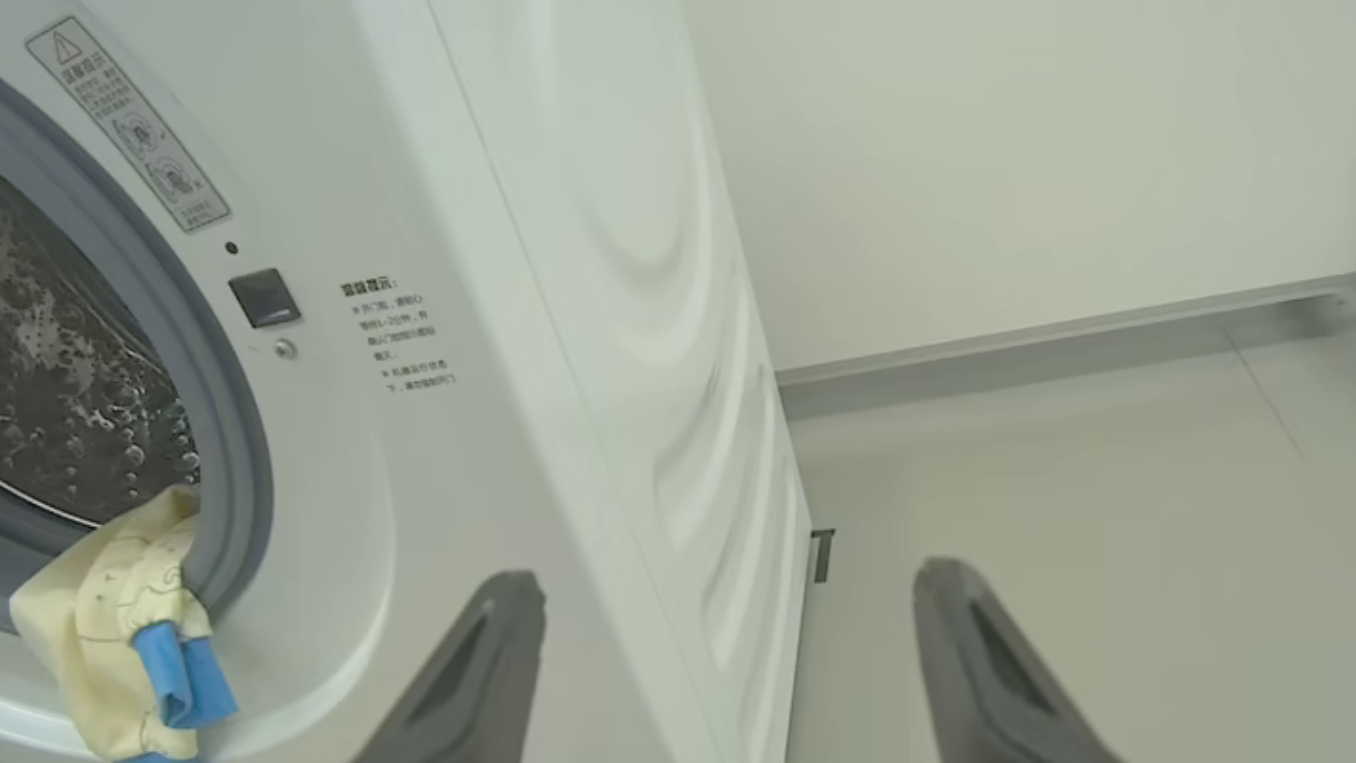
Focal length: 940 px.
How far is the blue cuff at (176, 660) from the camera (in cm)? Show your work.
True span ≈ 5.7 cm
Edge pixels: (161, 622), (202, 725)
Apparent span = √((202 − 161)² + (725 − 622)²) = 111 px
Depth = focal length × true span / apparent span = 940 × 5.7 / 111 = 48.3 cm
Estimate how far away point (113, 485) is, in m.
0.576
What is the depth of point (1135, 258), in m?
0.988
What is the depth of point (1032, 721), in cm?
8.6
